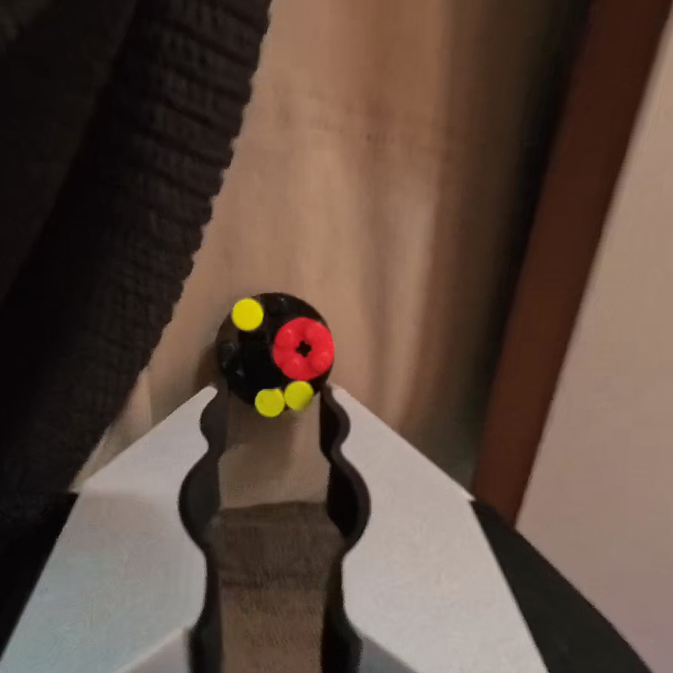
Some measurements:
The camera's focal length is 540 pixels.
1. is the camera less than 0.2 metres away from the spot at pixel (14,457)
yes
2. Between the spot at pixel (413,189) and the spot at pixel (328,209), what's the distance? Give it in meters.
roughly 0.023 metres
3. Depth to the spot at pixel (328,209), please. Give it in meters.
0.153 metres from the camera.
